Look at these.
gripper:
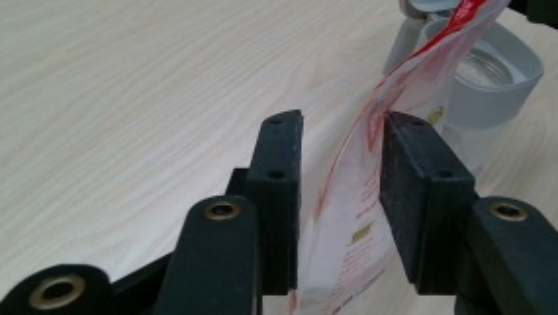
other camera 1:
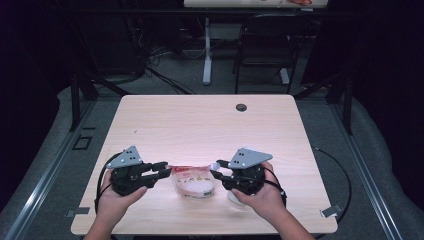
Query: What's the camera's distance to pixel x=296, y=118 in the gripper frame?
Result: 110 millimetres
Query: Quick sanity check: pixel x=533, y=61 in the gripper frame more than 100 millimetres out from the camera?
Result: yes
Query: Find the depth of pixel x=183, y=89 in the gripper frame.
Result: 375 millimetres
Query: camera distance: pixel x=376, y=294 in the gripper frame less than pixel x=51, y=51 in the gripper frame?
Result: yes
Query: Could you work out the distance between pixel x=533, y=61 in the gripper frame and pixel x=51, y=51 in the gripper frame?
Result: 393 millimetres
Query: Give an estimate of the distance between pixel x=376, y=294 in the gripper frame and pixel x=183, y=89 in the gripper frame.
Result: 232 millimetres
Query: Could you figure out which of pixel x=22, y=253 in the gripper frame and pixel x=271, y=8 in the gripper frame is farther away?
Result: pixel x=271, y=8 in the gripper frame
